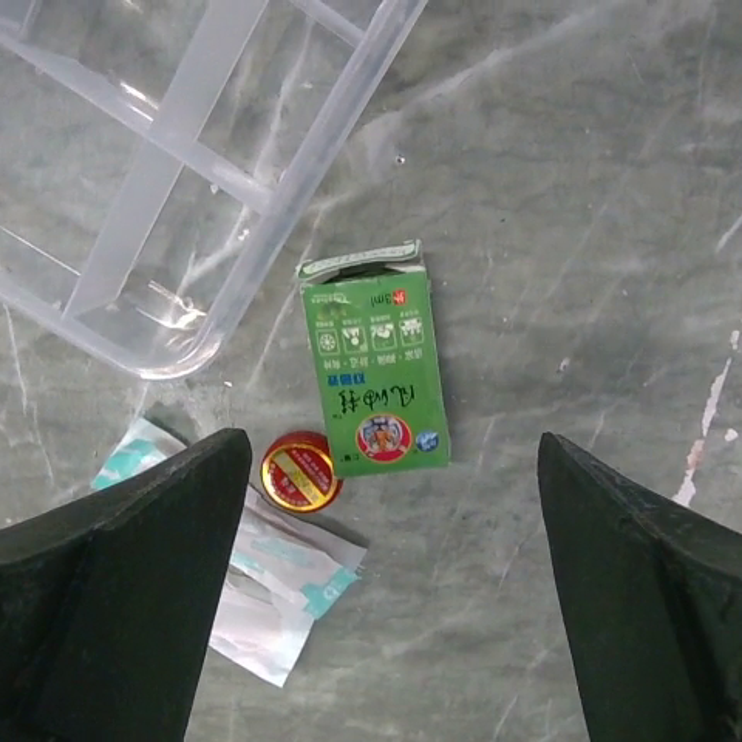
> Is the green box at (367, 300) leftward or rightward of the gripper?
left
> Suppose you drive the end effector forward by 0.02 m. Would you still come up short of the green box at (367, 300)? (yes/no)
yes
